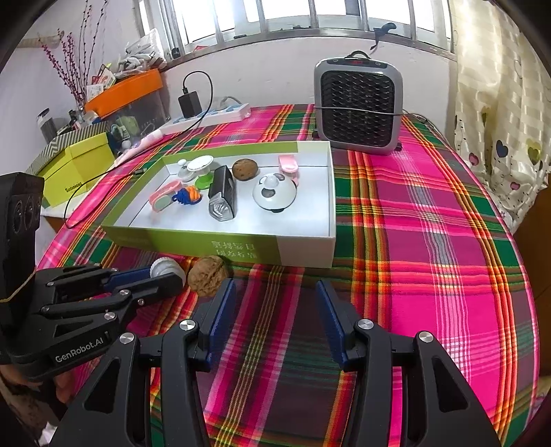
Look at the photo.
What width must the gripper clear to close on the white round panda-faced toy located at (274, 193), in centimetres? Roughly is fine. 4 cm wide.
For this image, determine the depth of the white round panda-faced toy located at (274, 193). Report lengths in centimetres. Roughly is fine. Roughly 20 cm.
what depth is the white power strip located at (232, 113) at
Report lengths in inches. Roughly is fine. Around 16 in.
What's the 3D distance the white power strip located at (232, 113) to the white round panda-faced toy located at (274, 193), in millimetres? It comes to 331 mm.
